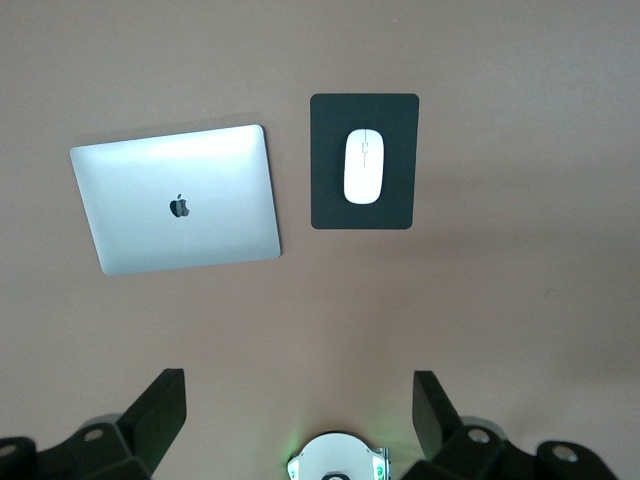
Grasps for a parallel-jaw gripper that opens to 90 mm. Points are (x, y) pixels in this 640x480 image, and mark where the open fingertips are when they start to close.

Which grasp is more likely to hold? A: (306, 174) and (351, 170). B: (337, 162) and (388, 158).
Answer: B

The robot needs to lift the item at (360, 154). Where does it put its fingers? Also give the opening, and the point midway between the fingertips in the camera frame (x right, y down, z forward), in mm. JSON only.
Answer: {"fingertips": [[338, 166], [387, 166]], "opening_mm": 77, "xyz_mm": [62, -121, 605]}

